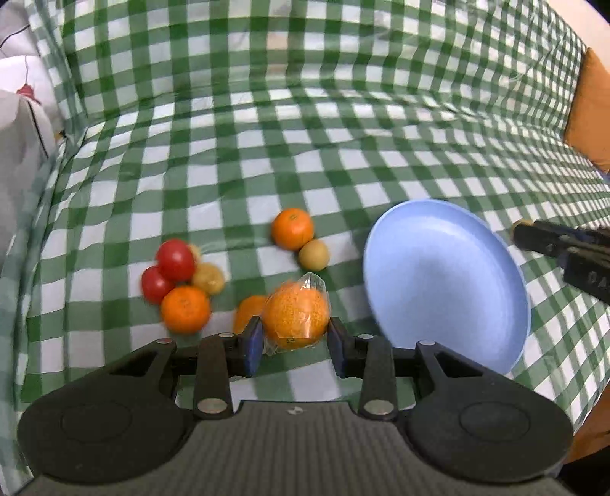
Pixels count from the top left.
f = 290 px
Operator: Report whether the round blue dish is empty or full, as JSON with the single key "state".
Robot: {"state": "empty"}
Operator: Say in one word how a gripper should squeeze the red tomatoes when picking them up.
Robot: Gently
Operator: Pixel <439, 127> vs pixel <257, 199>: is the first one farther from the camera? Yes or no?
Robot: yes
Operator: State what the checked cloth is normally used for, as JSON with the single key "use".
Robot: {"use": "covering and protecting a table"}
